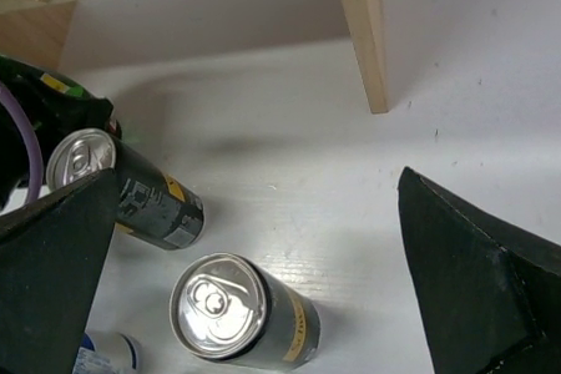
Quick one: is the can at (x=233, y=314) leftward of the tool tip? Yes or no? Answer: Yes
